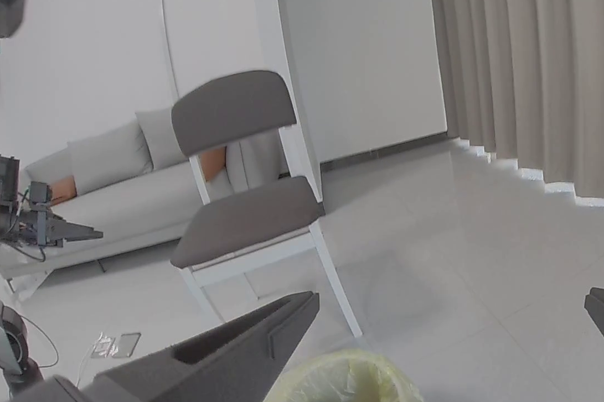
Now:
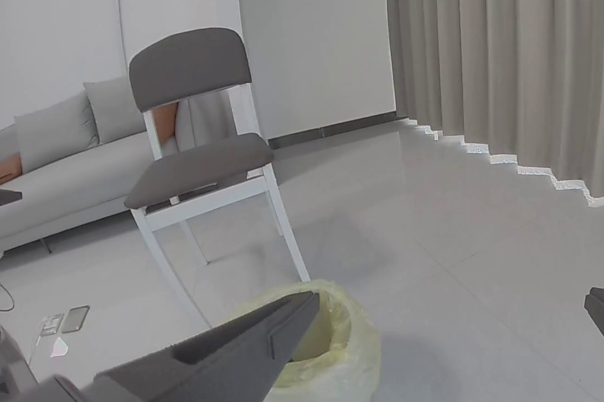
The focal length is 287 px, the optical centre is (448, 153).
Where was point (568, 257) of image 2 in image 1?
out of view
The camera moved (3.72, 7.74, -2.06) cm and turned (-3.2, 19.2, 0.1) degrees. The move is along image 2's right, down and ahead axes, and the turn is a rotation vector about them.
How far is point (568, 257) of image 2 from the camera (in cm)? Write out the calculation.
In image 1: out of view, so can't triangulate
Estimated depth ≈ 86.6 cm
